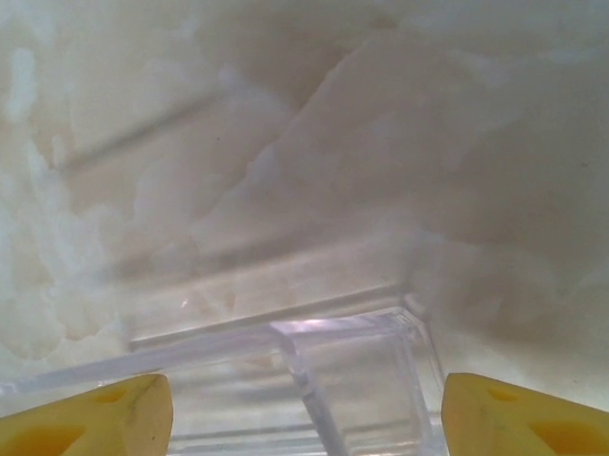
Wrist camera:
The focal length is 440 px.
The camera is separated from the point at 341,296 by 12 cm.
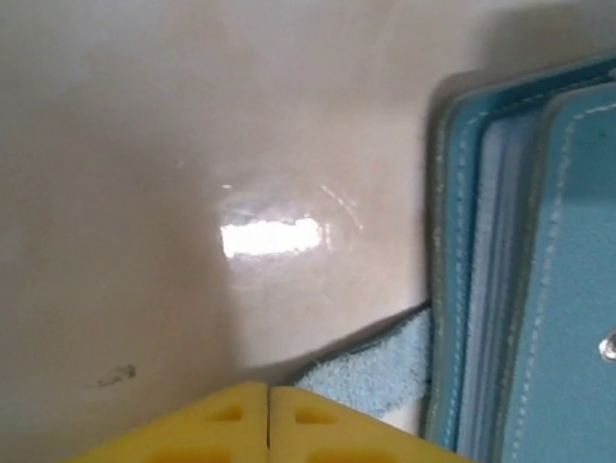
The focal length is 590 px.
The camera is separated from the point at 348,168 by 9 cm.
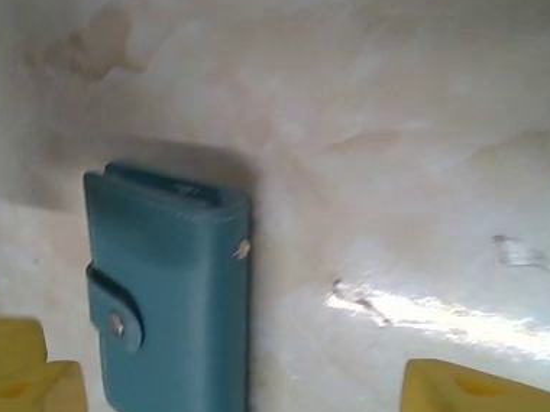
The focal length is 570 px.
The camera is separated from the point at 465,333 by 16 cm.
